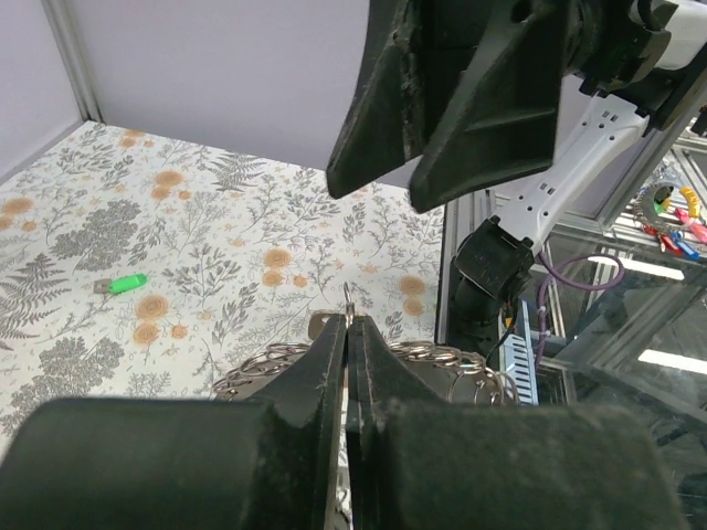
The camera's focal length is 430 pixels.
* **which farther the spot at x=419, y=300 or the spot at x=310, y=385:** spot at x=419, y=300
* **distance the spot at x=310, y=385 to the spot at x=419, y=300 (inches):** 21
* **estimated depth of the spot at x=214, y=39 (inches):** 28
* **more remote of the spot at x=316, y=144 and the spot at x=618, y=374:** spot at x=316, y=144
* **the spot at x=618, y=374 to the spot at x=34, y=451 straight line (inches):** 27
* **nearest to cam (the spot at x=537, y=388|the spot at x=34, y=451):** spot at x=34, y=451
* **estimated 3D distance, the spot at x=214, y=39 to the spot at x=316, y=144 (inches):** 10
